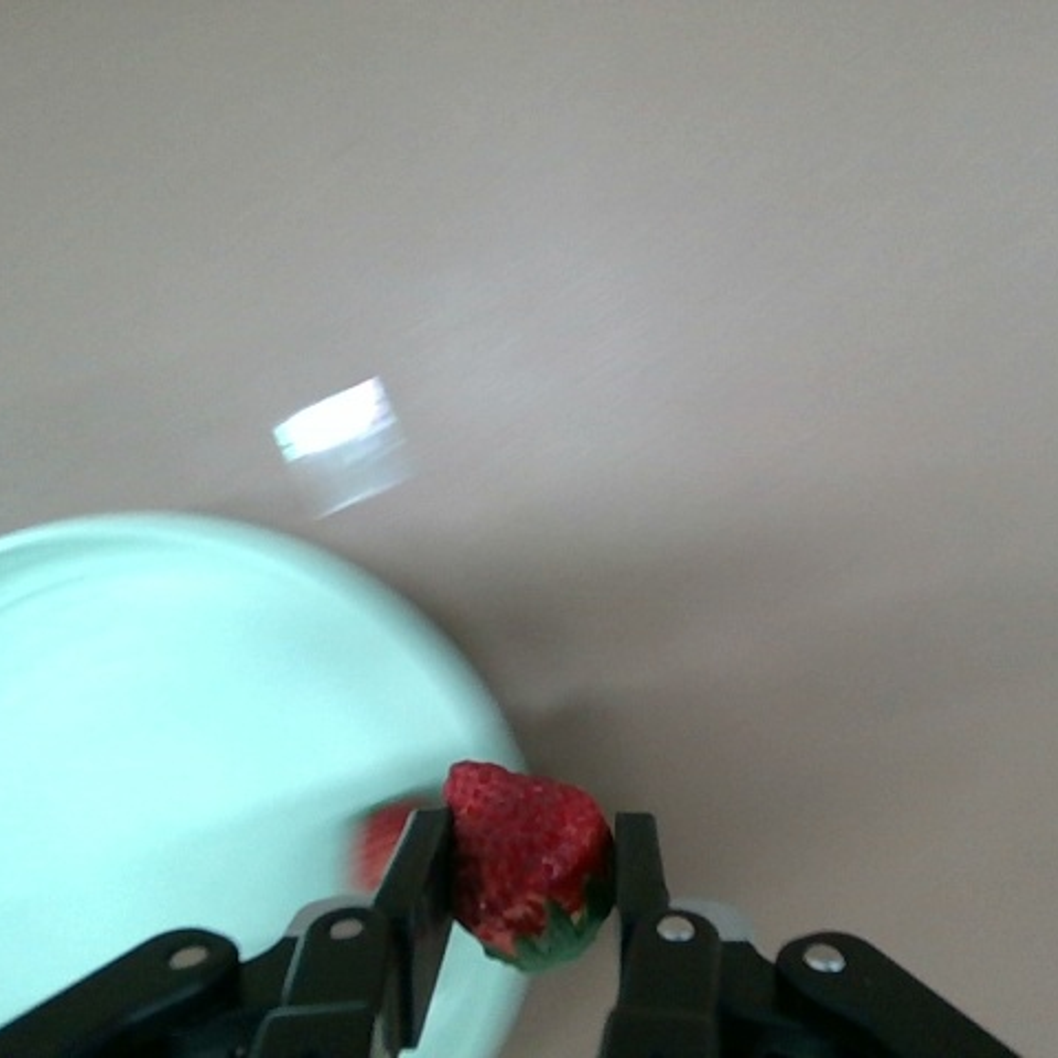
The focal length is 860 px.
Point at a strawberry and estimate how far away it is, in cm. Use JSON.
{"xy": [530, 893], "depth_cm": 13.9}
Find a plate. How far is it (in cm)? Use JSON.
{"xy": [144, 717], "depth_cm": 23.6}
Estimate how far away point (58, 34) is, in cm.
22.6
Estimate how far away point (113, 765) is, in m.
0.236
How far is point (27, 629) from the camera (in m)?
0.228
